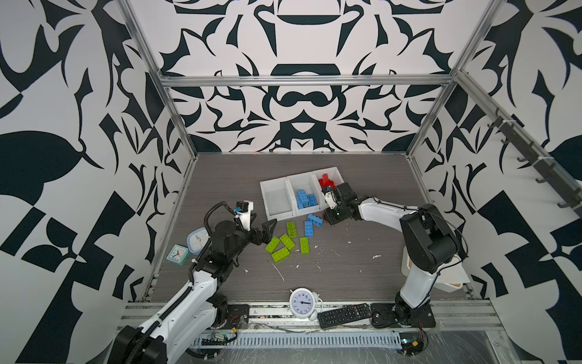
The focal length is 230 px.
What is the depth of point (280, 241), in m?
0.92
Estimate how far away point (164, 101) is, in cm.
100.9
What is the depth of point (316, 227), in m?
0.96
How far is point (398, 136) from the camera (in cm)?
121.1
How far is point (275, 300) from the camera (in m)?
0.79
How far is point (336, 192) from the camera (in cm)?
81.3
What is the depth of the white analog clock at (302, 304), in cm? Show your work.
True size ≈ 8.4 cm
Opposite edges: (289, 302), (315, 305)
Size in the image = sqrt((315 - 289)^2 + (305 - 302)^2) = 26 px
Depth = focal length * true size / size in the image = 230 * 8.4 / 26 = 74.3 cm
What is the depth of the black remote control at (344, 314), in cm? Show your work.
True size ≈ 18.5 cm
Opposite edges: (317, 321), (371, 308)
Size in the image = sqrt((371 - 317)^2 + (321 - 308)^2) = 56 px
Depth = focal length * true size / size in the image = 230 * 18.5 / 56 = 76.0 cm
